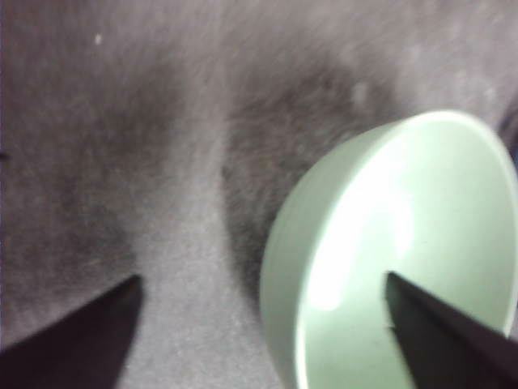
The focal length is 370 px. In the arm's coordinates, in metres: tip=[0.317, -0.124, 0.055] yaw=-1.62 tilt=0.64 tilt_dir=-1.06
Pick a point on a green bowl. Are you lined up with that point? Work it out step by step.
Green bowl: at (414, 198)
Going straight down, the gripper lands at: (268, 283)
Error right in the picture ≈ 0.099 m
Error up in the picture ≈ 0.025 m
Picture right, in the arm's axes = (cos(yaw), sin(yaw)) = (cos(-1.62), sin(-1.62)) = (-0.049, -0.999)
Picture up, in the arm's axes = (-sin(yaw), cos(yaw)) = (0.999, -0.049)
Move = error right × picture right + error up × picture up = 0.099 × (-0.049, -0.999) + 0.025 × (0.999, -0.049) = (0.020, -0.100) m
Goal = tip + move = (0.317, -0.124) + (0.020, -0.100) = (0.337, -0.224) m
Length of the move = √(0.020² + (-0.100)²) = 0.102 m
Lined up (within 0.02 m)? 0.102 ≥ 0.02, so no
